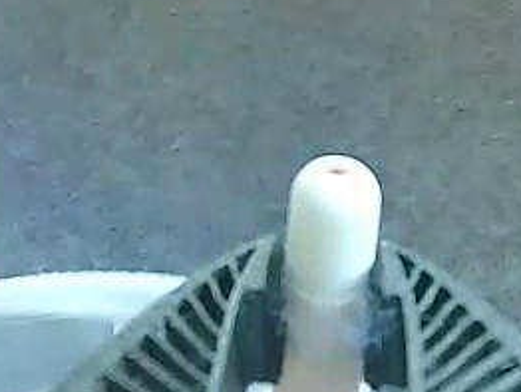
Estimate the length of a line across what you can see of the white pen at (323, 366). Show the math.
Real size ≈ 1.1 cm
Opposite edges: (284, 362), (363, 371)
Size in pixels = √((363 − 284)² + (371 − 362)²) = 80 px
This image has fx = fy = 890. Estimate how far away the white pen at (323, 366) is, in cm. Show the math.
Depth = focal length × real size ÷ size in pixels = 890 × 1.1 ÷ 80 = 12.2 cm
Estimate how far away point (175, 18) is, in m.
0.548
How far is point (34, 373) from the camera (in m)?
0.202
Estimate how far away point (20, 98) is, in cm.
52.3
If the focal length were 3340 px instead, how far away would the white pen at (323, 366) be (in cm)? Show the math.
Depth = focal length × real size ÷ size in pixels = 3340 × 1.1 ÷ 80 = 45.9 cm
